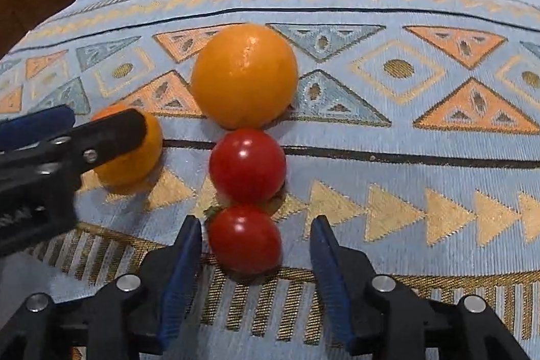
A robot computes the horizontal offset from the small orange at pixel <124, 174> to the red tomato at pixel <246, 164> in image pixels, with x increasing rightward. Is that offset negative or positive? Positive.
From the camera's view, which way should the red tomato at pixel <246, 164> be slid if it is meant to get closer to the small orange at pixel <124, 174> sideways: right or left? Left.
